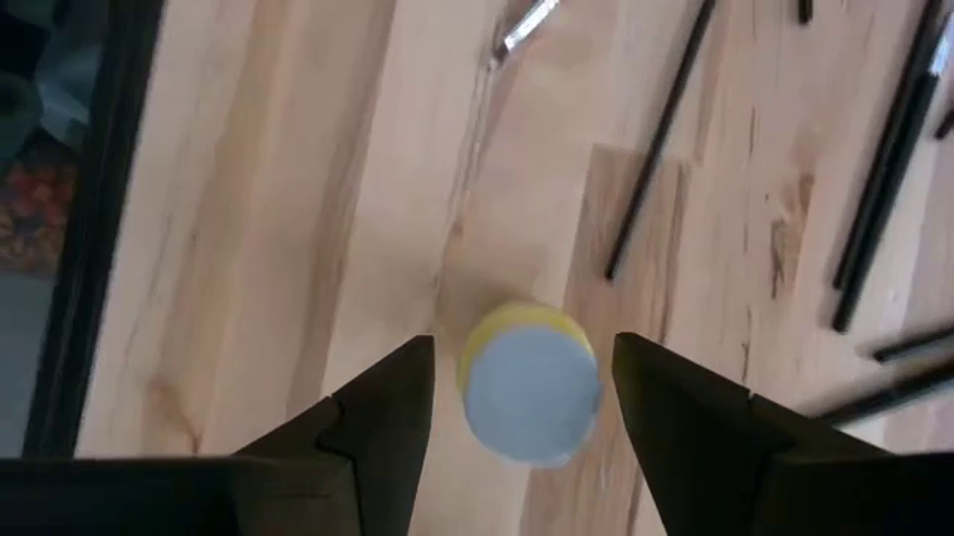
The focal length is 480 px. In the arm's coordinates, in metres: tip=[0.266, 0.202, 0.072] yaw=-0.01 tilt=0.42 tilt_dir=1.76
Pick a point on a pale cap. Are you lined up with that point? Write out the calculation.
Pale cap: pixel (531, 381)
Spot straight below the gripper: (532, 350)
Offset right in the image ~ 0.000 m
Offset up in the image ~ -0.004 m
Image right, in the arm's axes = (cos(yaw), sin(yaw)) = (cos(-0.01), sin(-0.01)) = (1.000, -0.010)
Image up, in the arm's axes = (-sin(yaw), cos(yaw)) = (0.010, 1.000)
Move = offset right * image right + offset up * image up = 0.000 * (1.000, -0.010) + (-0.004) * (0.010, 1.000) = (0.000, -0.004) m
Goal = tip + move = (0.266, 0.202) + (0.000, -0.004) = (0.266, 0.198) m
Distance to move = sqrt(0.000**2 + (-0.004)**2) = 0.004 m
Lined up (within 0.02 m)? 0.004 < 0.02, so yes
